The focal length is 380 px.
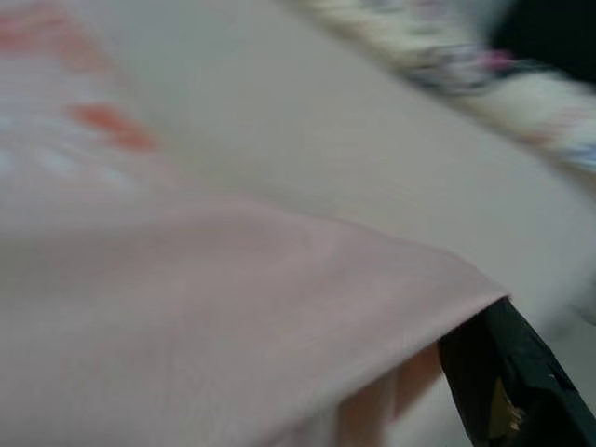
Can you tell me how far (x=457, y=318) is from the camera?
0.079 meters

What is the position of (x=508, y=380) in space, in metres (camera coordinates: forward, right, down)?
(0.067, 0.038, 0.028)

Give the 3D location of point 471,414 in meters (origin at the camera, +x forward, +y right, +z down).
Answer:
(0.076, 0.035, 0.039)

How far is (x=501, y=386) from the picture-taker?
6.9cm

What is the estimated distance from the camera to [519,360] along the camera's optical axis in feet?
0.222

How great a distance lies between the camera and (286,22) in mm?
757

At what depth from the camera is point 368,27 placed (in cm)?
76.2

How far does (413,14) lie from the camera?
3.095ft

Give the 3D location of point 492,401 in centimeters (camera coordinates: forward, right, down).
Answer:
(7.1, 3.7, 3.4)

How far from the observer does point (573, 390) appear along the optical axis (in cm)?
6.2

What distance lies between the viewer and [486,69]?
0.743 m

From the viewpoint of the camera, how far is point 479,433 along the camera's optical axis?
74 millimetres
